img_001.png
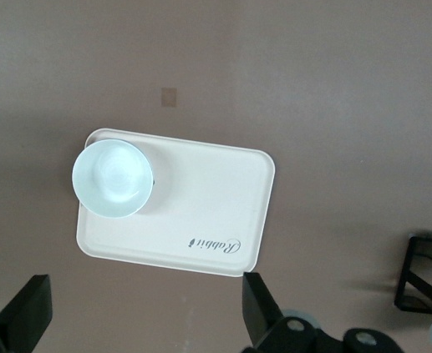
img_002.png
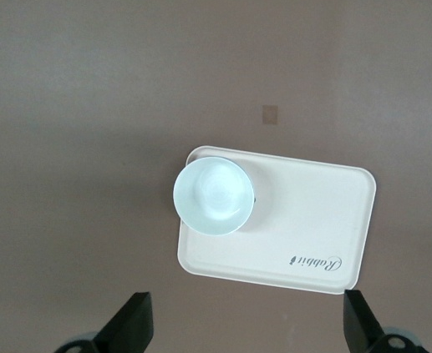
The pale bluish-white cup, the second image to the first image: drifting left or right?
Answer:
Left.
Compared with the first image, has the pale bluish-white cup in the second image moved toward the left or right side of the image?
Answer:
Right.
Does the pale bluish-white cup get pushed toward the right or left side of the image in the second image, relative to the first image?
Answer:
Right.
